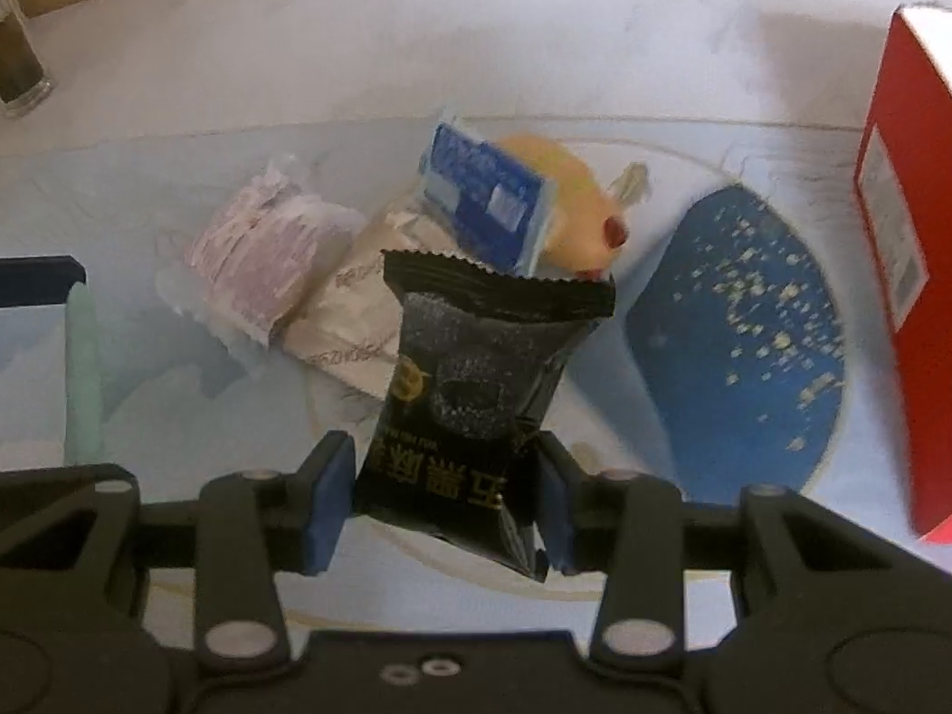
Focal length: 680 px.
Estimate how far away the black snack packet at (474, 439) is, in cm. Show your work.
Actual size ≈ 5.6 cm
Opposite edges: (458, 544), (501, 274)
Size in pixels = √((501 − 458)² + (544 − 274)²) = 273 px
Distance from the camera = focal length × actual size / size in pixels = 680 × 5.6 / 273 = 13.9 cm
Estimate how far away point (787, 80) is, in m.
0.382
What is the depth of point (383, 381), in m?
0.271
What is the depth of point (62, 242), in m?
0.400
